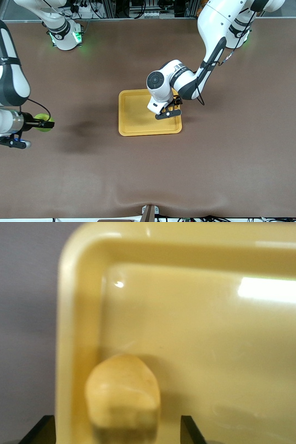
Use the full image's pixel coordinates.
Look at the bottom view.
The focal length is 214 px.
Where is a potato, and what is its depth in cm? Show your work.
Location: (123, 404)
Edges: (89, 419), (160, 407)
Apparent size = sqrt((160 - 89)^2 + (419 - 407)^2) = 72 px
Real size ≈ 6.1 cm
Distance from the camera = focal length * real size / apparent size = 214 * 6.1 / 72 = 18.1 cm
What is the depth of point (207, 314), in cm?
17.5
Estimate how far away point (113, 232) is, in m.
0.163
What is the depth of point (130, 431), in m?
0.173
